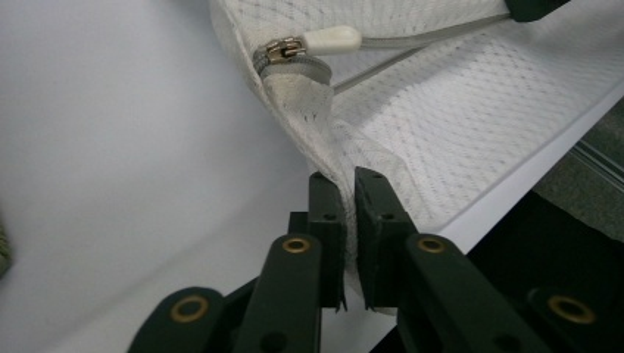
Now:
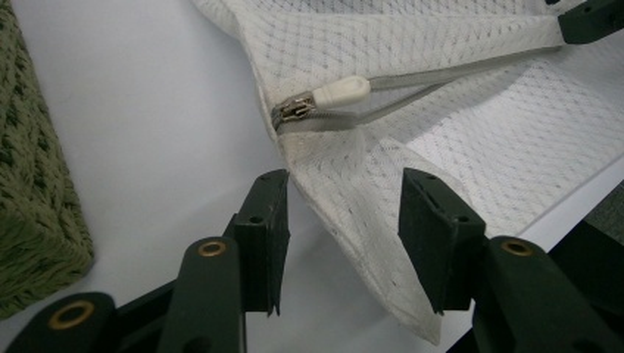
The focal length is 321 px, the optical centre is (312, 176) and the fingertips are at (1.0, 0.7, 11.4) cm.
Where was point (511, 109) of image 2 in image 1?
[460, 86]
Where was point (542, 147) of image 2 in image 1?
[489, 124]
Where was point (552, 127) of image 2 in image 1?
[500, 103]
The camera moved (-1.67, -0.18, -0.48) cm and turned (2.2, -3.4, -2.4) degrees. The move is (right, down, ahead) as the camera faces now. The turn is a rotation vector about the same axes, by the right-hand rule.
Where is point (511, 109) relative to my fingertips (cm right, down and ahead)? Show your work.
In image 1: (460, 86)
Lens distortion: small
Corrected for the turn = (460, 86) rotated by (-2.2, 3.4, 2.4) degrees = (486, 103)
Shift in x = 486 - 511 = -25 px
Pixels from centre = 486 - 312 = 174 px
Depth = (focal length × move right - pixels from centre × move ahead) / shift = (321 × (-1.67) - 174 × (-0.48)) / (-25) = (-536.07 - (-83.52)) / (-25) = -452.55 / (-25) = 18.1 cm
Right of the camera = (x - centre x) × depth / focal length = (511 - 312) × 18.1 / 321 = 11.2 cm
Down from the camera = (y - centre y) × depth / focal length = (109 - 176) × 18.1 / 321 = -3.8 cm
Offset = (right, down, depth) - fingertips = (11.2, -3.8, 18.1) - (1.0, 0.7, 11.4) = (10.2, -4.5, 6.7) cm
Between the fingers? no
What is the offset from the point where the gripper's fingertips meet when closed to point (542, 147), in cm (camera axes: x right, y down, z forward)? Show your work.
In image 1: (489, 124)
Lens distortion: small
Corrected for the turn = (489, 124) rotated by (-2.2, 3.4, 2.4) degrees = (516, 143)
Shift in x = 516 - 542 = -26 px
Pixels from centre = 516 - 312 = 204 px
Depth = (focal length × move right - pixels from centre × move ahead) / shift = (321 × (-1.67) - 204 × (-0.48)) / (-26) = (-536.07 - (-97.92)) / (-26) = -438.15 / (-26) = 16.9 cm
Right of the camera ≈ 12.3 cm
Down from the camera ≈ -1.5 cm
Offset = (right, down, depth) - fingertips = (12.3, -1.5, 16.9) - (1.0, 0.7, 11.4) = (11.3, -2.2, 5.5) cm
Between the fingers? no
